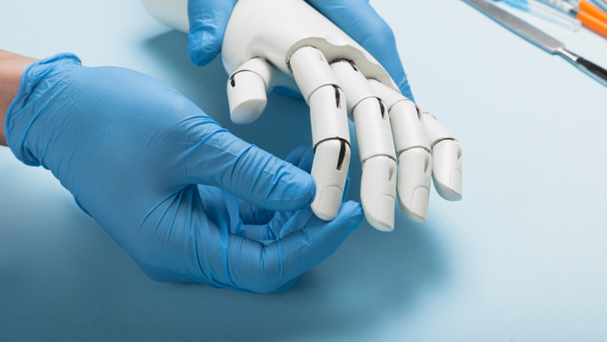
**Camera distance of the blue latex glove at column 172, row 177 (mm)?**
around 519 millimeters

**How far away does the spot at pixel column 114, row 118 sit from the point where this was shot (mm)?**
around 528 millimeters

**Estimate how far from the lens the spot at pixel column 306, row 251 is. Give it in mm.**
around 509 millimeters

